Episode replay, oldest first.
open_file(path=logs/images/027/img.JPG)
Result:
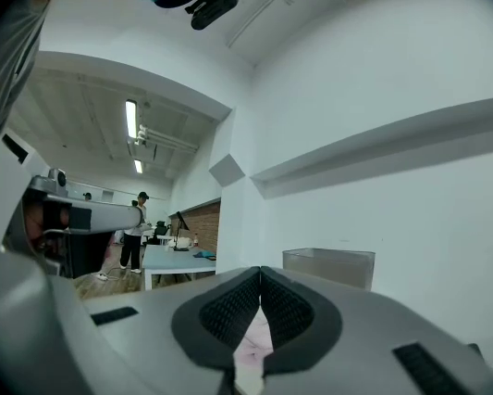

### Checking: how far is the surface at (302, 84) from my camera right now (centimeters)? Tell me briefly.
About 73 cm.

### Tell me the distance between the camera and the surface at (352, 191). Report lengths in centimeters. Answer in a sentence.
Its depth is about 56 cm.

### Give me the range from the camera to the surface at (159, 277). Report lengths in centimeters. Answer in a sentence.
It's 206 cm away.

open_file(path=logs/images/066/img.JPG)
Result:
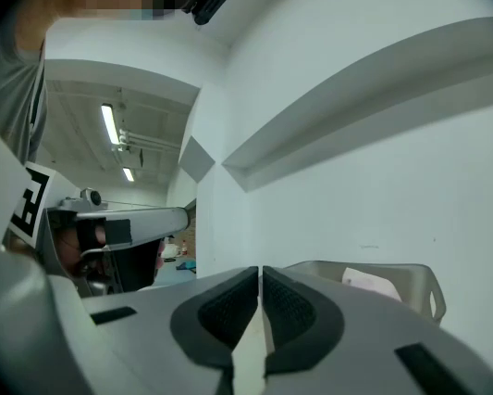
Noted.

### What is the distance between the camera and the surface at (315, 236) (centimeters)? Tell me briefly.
42 cm from the camera.

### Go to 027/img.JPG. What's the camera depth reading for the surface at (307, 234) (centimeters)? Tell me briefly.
Approximately 72 cm.

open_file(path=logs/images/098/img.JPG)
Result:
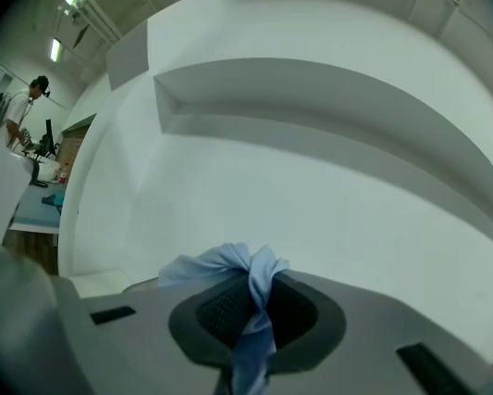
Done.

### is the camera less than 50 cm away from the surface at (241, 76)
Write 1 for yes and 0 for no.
1

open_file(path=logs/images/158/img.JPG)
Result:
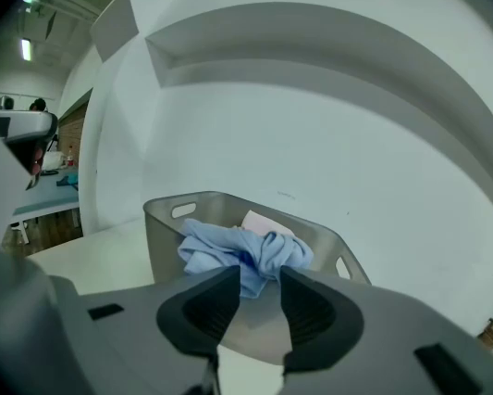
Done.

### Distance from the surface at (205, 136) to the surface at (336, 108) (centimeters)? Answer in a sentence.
My estimate is 37 cm.

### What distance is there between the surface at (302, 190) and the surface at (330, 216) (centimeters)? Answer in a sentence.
The distance is about 10 cm.

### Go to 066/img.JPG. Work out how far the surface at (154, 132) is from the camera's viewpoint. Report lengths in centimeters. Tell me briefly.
Roughly 251 cm.

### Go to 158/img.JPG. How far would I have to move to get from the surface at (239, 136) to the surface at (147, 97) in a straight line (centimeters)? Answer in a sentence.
They're about 42 cm apart.

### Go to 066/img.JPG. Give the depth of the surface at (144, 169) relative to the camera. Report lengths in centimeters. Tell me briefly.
Estimated at 379 cm.

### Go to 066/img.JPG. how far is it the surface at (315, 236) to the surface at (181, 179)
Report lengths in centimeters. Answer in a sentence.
I get 234 cm.

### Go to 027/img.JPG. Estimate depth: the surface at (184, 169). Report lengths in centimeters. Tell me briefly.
375 cm, roughly.

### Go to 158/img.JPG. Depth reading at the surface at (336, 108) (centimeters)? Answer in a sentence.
It's 28 cm away.

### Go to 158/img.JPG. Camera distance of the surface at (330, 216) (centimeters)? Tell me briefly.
32 cm from the camera.

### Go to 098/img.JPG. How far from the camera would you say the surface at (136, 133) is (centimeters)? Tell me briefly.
Close to 40 cm.

